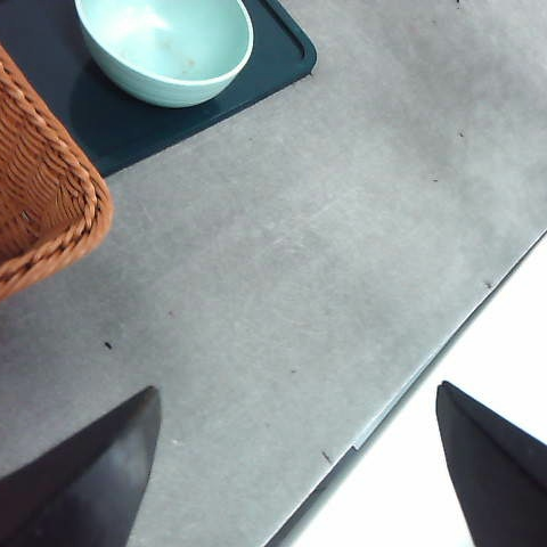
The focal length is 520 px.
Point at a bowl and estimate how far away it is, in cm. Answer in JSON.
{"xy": [171, 51], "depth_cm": 41.5}
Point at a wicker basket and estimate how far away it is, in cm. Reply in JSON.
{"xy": [30, 204], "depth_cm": 31.6}
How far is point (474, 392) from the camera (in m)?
0.410
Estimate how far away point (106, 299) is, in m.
0.330
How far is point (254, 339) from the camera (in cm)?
35.8
